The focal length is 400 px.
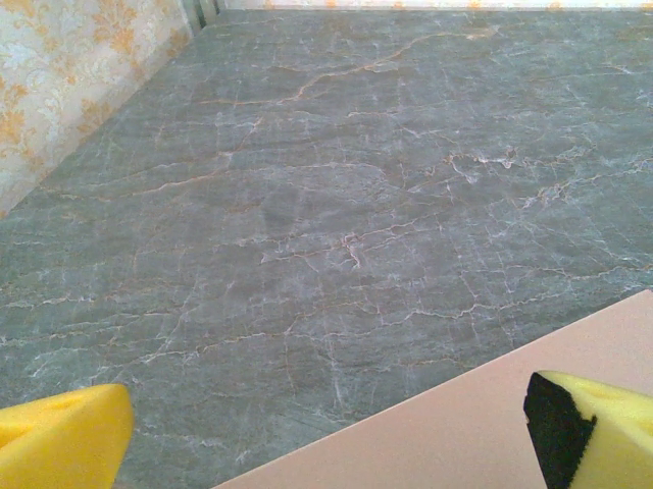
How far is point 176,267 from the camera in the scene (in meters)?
0.216

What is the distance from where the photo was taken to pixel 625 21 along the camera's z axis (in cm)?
32.6

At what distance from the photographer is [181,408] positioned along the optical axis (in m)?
0.166

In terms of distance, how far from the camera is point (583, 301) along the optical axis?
0.176 m

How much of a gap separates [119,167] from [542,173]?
273mm

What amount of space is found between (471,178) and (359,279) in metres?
0.096

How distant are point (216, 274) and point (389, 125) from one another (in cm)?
15.5

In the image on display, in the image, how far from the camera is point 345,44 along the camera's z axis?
0.358 meters

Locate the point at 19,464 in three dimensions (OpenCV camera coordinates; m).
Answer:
(-0.049, 0.035, 0.064)

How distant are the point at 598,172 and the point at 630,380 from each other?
0.124m

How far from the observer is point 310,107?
0.984ft

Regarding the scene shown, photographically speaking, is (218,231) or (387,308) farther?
(218,231)

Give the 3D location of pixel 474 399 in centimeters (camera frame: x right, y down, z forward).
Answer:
(5.9, 5.9, 15.3)

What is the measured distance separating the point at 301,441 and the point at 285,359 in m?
0.035

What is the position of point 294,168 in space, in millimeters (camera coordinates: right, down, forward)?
(-17, -49, 256)

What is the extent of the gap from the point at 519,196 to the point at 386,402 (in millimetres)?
137

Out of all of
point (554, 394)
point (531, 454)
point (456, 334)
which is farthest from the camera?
point (456, 334)

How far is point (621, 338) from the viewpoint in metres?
0.162

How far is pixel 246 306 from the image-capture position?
19.5 cm

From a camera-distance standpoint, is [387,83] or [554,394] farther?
[387,83]

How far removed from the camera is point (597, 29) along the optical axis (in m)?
0.325

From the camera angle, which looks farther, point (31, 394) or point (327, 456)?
point (31, 394)

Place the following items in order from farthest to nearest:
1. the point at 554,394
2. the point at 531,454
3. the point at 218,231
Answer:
the point at 218,231 > the point at 531,454 > the point at 554,394
